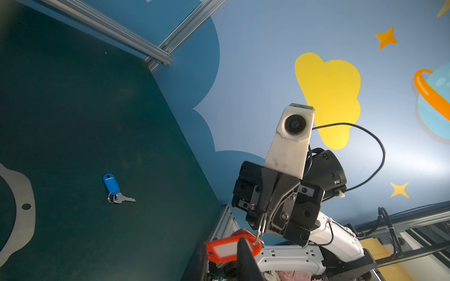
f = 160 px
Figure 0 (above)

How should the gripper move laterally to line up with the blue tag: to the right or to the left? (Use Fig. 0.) left
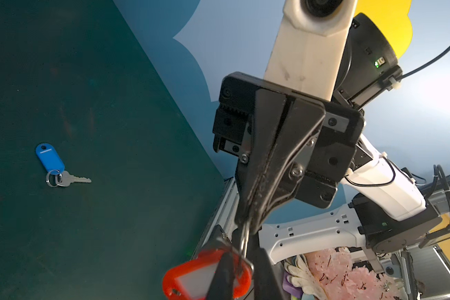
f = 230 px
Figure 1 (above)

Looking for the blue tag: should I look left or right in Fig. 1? left
